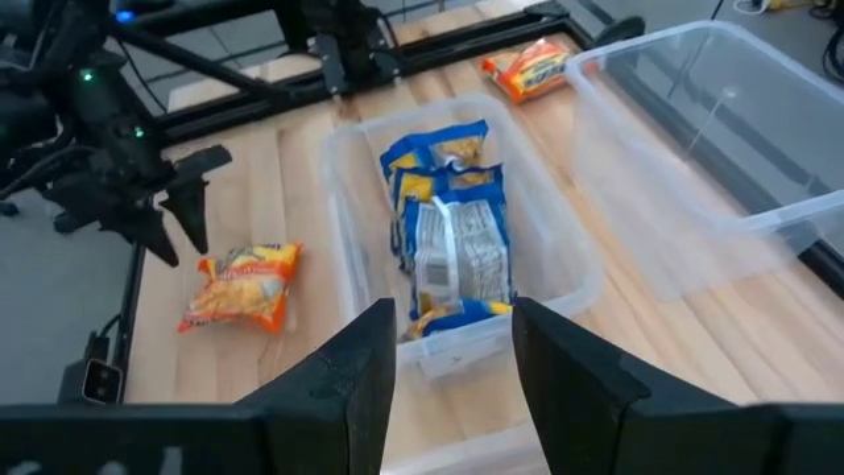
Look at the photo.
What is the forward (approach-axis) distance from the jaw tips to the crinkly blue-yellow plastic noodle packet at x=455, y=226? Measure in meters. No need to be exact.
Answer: 0.29 m
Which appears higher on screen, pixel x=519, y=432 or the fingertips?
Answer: the fingertips
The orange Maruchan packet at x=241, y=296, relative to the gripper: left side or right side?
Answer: left
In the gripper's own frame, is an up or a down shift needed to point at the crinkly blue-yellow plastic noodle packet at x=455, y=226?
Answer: down
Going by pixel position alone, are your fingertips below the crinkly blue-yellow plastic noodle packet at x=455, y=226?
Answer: yes
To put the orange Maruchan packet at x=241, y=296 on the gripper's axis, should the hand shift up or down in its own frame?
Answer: down
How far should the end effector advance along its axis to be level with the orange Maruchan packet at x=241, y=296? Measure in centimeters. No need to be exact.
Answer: 31 cm
